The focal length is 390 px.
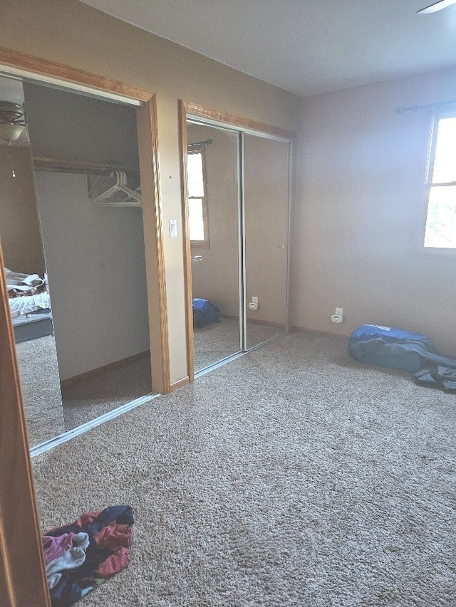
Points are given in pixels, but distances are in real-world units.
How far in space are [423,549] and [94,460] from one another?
171 cm

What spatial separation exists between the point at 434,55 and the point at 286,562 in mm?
3505

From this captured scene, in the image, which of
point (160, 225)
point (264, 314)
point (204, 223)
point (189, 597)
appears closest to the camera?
point (189, 597)

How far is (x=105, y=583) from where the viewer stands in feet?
4.99

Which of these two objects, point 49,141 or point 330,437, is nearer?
point 330,437

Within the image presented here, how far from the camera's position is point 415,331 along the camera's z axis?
3.77 m

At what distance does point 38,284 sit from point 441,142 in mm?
3444

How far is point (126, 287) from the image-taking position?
3.60 meters

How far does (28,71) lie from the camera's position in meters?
2.00

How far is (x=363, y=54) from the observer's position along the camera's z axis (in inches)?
115

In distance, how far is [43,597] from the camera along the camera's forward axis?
0.82m

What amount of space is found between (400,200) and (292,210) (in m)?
1.08

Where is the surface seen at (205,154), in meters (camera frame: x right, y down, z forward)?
(-0.20, -1.36, 3.55)

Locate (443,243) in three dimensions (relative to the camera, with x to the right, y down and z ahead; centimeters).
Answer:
(194, -54, 352)

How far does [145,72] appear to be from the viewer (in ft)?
8.30

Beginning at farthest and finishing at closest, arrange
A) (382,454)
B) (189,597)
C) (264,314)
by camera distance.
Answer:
1. (264,314)
2. (382,454)
3. (189,597)

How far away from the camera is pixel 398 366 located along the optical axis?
344cm

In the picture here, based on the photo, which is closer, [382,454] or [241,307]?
[382,454]

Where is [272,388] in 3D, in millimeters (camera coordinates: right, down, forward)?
(357, 685, 3131)

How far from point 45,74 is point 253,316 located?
2925 millimetres

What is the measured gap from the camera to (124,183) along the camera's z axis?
3.14 meters

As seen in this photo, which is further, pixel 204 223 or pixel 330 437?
pixel 204 223

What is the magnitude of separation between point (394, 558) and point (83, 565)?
1.26m
